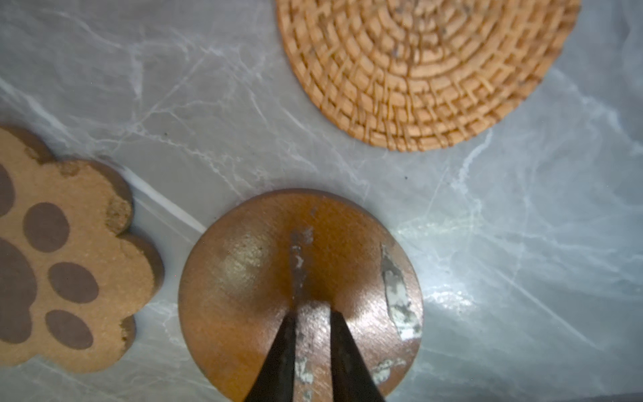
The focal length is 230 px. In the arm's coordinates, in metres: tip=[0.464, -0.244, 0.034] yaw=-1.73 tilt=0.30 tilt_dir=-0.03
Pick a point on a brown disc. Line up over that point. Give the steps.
Brown disc: pixel (299, 265)
Going straight down, the gripper lands at: (312, 318)
Error right in the image ≈ -0.006 m
Error up in the image ≈ 0.023 m
Image right, in the arm's axes = (cos(yaw), sin(yaw)) = (cos(-1.73), sin(-1.73)) = (-0.159, -0.987)
Image up, in the arm's axes = (-sin(yaw), cos(yaw)) = (0.987, -0.159)
Move = error right × image right + error up × image up = -0.006 × (-0.159, -0.987) + 0.023 × (0.987, -0.159) = (0.024, 0.002) m
Goal = tip + move = (0.464, -0.244) + (0.024, 0.002) = (0.488, -0.242) m
Distance to move = √(0.024² + 0.002²) = 0.024 m
Lined up before moving (within 0.02 m)? 0.024 ≥ 0.02, so no
